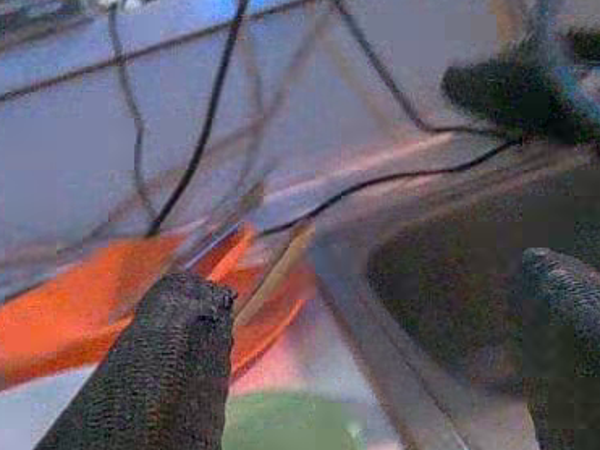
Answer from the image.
Q: depth from camera for the surface at x=388, y=133
Answer in cm. Number only.
A: 65.4
Q: Which has the larger depth value, the surface at x=219, y=347 or the surface at x=469, y=400?
A: surface at x=469, y=400
Q: depth from camera for the surface at x=259, y=15
Answer in cm. Number only.
A: 59.1
